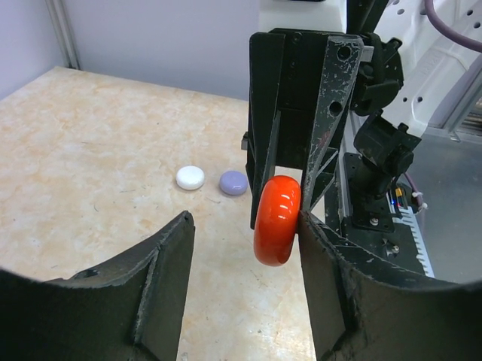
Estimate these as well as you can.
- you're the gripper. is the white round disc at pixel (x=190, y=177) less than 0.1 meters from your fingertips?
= No.
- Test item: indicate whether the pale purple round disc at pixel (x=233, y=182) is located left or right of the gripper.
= left
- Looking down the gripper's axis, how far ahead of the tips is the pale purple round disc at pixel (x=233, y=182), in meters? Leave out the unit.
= 0.240
